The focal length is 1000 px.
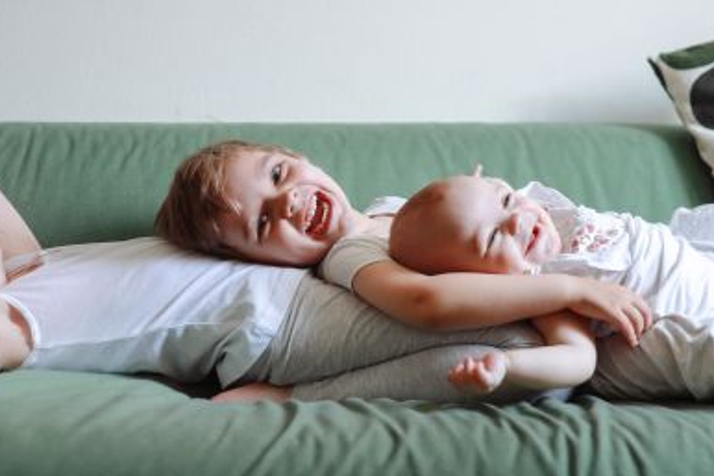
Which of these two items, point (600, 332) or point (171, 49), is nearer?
point (600, 332)

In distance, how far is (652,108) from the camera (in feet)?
7.10

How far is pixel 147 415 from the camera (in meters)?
1.06

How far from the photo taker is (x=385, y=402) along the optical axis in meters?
1.21

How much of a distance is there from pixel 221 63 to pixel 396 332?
2.86 ft

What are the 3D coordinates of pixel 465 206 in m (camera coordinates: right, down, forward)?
(0.13, -0.04, 1.27)

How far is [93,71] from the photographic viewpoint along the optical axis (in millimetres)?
1917

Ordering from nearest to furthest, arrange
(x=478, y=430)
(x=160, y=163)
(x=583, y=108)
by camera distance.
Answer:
1. (x=478, y=430)
2. (x=160, y=163)
3. (x=583, y=108)

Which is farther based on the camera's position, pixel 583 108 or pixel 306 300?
pixel 583 108

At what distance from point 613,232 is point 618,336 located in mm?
205

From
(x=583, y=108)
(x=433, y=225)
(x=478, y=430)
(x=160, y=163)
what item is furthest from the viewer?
(x=583, y=108)

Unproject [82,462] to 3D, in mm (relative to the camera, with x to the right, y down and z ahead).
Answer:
(-267, 218, 951)

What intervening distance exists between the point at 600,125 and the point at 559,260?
2.09 feet

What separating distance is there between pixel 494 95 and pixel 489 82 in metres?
0.03

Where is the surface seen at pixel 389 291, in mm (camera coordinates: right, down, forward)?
(39, 67, 1254)

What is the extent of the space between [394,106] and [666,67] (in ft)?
1.69

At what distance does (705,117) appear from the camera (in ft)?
6.08

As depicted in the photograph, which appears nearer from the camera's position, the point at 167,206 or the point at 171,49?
the point at 167,206

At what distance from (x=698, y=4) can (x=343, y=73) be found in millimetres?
768

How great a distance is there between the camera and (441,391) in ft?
4.14

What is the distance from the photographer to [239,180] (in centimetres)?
143

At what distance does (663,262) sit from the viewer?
1387 millimetres

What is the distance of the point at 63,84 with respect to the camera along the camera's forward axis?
1.91 meters
